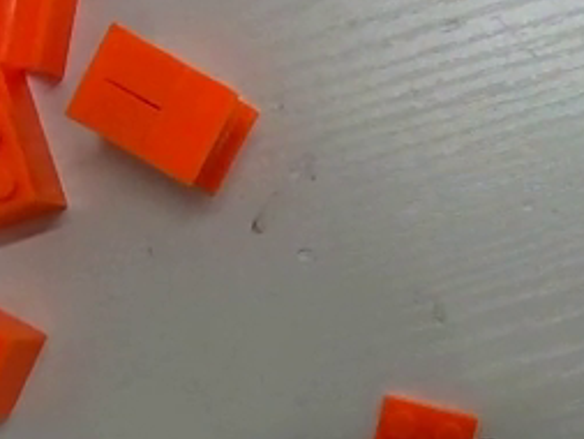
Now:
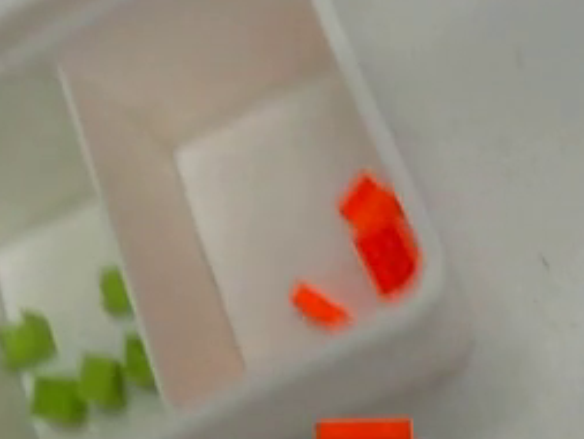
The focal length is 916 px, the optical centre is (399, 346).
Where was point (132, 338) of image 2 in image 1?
out of view
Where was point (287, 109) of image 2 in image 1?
out of view
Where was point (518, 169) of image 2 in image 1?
out of view
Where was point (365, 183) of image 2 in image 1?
out of view
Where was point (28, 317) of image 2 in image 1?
out of view
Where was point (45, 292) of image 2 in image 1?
out of view
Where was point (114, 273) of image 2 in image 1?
out of view
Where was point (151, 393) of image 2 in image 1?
out of view
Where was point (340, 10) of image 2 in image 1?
out of view
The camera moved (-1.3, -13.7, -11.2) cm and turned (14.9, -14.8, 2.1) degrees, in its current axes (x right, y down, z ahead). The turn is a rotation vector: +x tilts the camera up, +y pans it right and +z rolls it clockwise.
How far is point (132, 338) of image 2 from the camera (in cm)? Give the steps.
Same point in image 1: out of view, so can't triangulate
Depth ≈ 32.3 cm
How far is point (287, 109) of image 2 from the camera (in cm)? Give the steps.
Same point in image 1: out of view, so can't triangulate
Depth ≈ 33.1 cm
